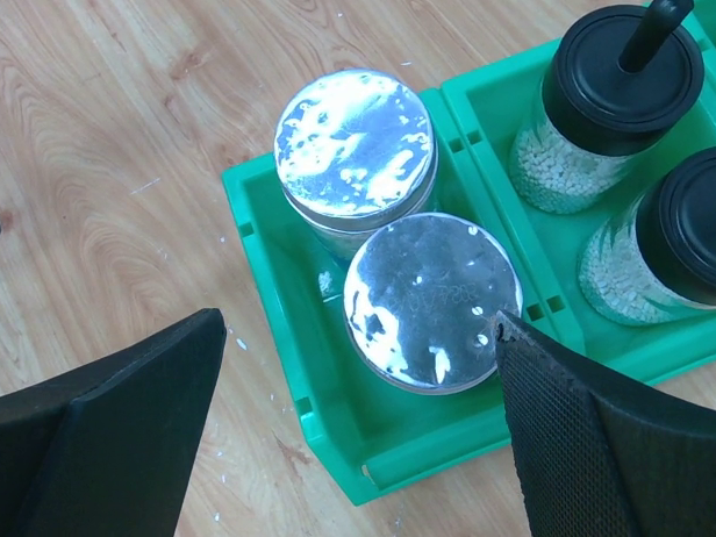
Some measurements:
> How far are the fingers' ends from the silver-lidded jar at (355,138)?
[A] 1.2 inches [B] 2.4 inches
[B]
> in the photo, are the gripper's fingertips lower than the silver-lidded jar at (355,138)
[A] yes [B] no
[A]
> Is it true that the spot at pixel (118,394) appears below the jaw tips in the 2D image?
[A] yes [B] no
[A]
